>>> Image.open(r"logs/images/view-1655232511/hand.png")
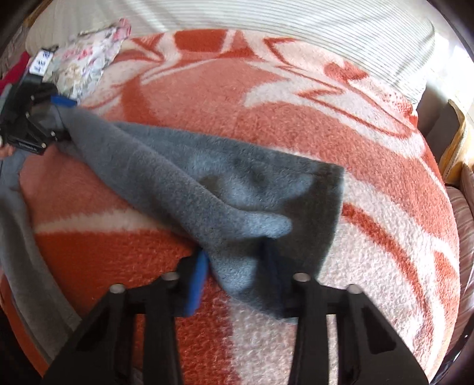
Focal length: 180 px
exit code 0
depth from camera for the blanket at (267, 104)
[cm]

Approximately 19.2 centimetres

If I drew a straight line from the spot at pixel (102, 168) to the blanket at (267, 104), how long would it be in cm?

Approximately 18.7 centimetres

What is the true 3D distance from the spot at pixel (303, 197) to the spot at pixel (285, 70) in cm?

Approximately 25.4 centimetres

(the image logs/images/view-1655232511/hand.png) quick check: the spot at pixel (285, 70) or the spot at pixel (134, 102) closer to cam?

The spot at pixel (134, 102)

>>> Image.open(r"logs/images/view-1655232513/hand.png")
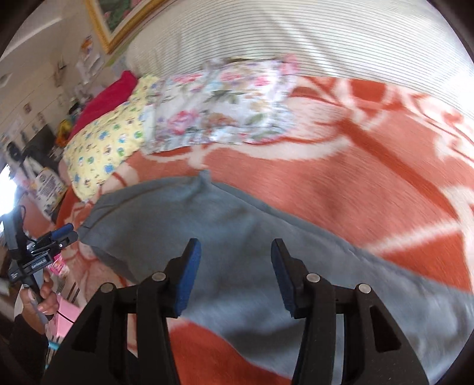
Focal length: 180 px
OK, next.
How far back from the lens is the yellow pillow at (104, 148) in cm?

Approximately 43.4 centimetres

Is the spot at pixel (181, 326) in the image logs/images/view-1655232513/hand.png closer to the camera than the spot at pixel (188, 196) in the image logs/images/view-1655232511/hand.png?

No

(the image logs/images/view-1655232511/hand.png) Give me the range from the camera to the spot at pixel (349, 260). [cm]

Approximately 11.5 centimetres

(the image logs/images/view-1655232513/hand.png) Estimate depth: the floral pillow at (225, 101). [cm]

Approximately 37.1 centimetres

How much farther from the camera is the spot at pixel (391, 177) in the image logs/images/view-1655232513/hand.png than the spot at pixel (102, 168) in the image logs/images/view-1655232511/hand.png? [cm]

6.9 centimetres

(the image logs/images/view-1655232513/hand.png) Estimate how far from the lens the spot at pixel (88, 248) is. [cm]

Approximately 33.7 centimetres

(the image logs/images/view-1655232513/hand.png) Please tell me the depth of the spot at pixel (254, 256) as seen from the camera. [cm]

Approximately 20.7 centimetres

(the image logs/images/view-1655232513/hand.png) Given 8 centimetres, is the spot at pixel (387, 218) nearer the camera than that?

No

